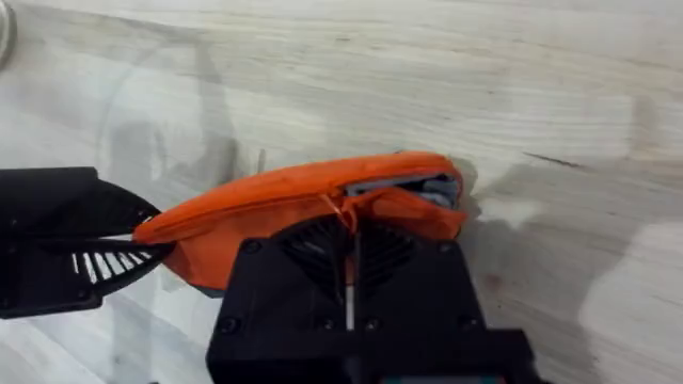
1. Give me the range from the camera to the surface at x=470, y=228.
Approximately 10.2in.
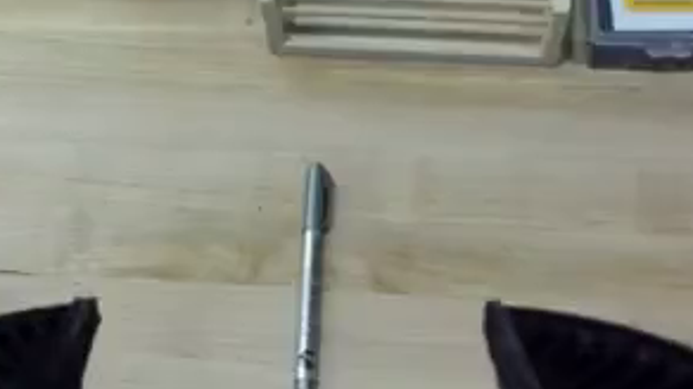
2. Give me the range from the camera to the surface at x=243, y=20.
Approximately 23.4in.
